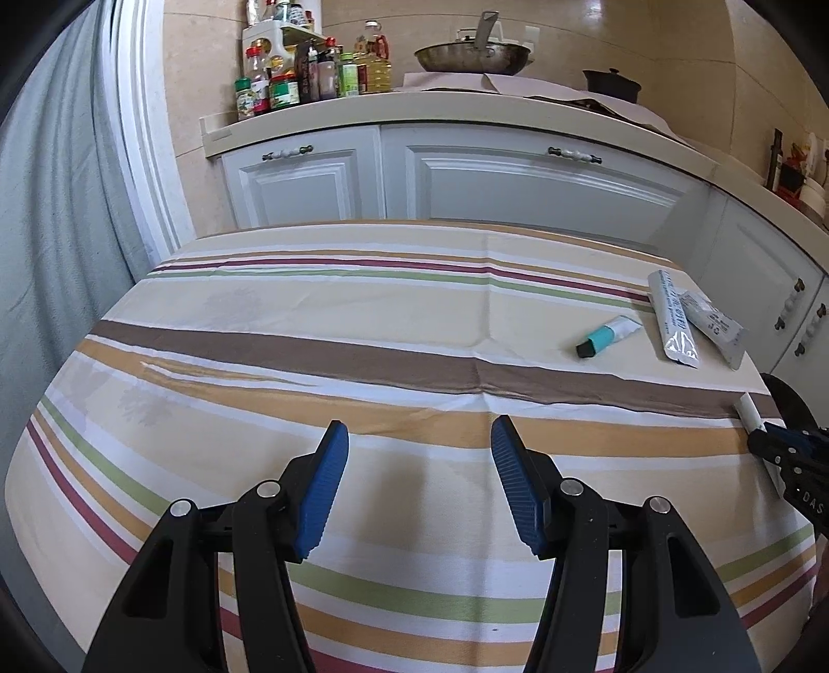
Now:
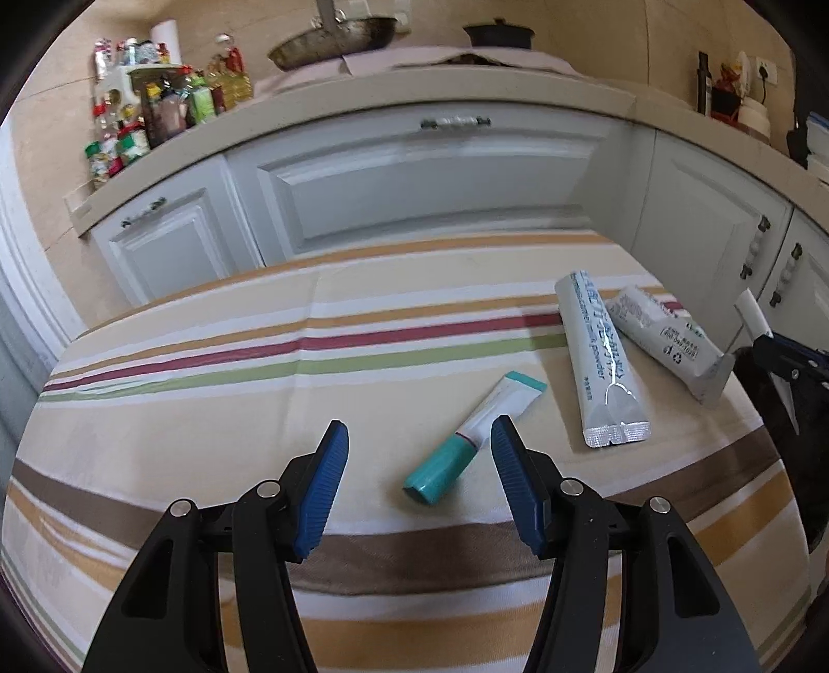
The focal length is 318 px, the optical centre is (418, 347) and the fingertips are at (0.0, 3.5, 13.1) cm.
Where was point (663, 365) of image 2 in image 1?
[707, 335]
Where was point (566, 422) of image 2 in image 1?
[653, 344]
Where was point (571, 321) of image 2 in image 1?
[657, 297]
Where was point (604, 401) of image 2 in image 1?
[676, 339]
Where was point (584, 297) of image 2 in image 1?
[666, 283]
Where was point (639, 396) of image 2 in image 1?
[693, 343]
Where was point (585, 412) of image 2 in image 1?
[665, 340]
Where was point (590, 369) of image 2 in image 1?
[669, 320]
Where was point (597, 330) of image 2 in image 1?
[672, 301]
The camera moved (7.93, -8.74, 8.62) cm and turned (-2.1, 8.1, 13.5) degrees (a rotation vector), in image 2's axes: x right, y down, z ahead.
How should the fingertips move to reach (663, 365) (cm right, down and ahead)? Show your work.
Same point in image 1: (707, 335)
Lens distortion: too large to triangulate
Depth ≈ 15.2 cm
Right of the camera ≈ 15.0 cm
Down from the camera ≈ 1.1 cm
From the fingertips = (right, down, depth) - fingertips = (15.0, 1.1, 15.2) - (0.0, 3.5, 13.1) = (15.0, -2.4, 2.1) cm
Is that point where the fingertips would close? no
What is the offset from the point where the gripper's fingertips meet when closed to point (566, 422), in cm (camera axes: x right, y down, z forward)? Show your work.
Same point in image 1: (653, 344)
Lens distortion: too large to triangulate
Depth ≈ 14.5 cm
Right of the camera ≈ 7.4 cm
Down from the camera ≈ 3.8 cm
From the fingertips = (right, down, depth) - fingertips = (7.4, 3.8, 14.5) - (0.0, 3.5, 13.1) = (7.4, 0.3, 1.4) cm
Is that point where the fingertips would close? no
